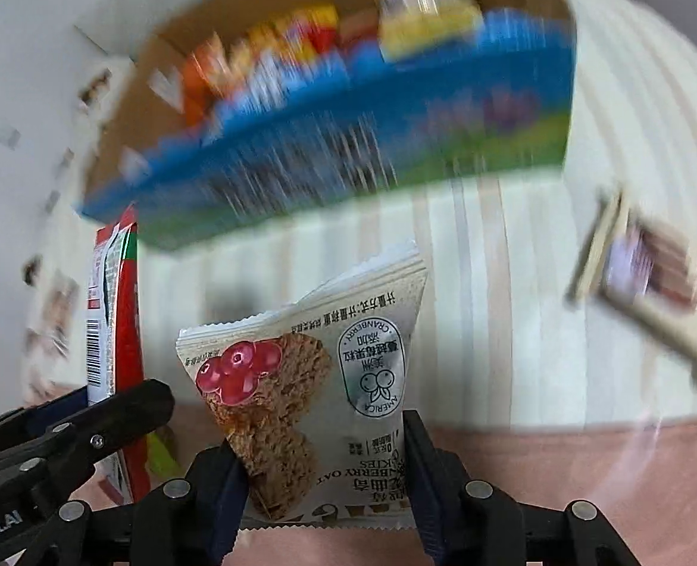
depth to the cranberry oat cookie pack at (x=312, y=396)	9.1 cm
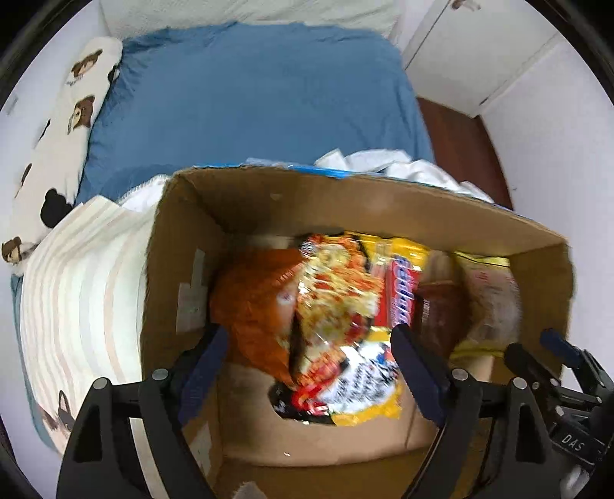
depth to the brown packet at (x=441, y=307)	19.5 cm
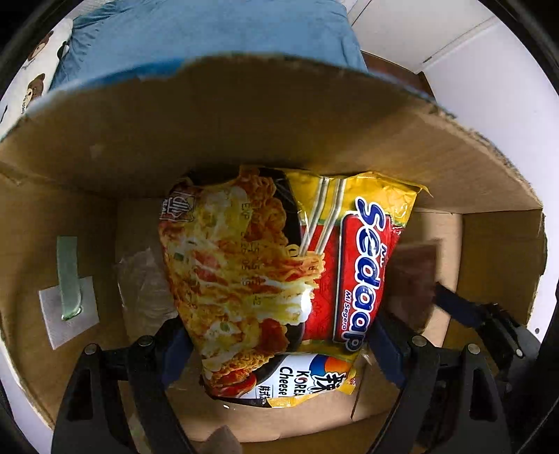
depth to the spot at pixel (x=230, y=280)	7.4 cm
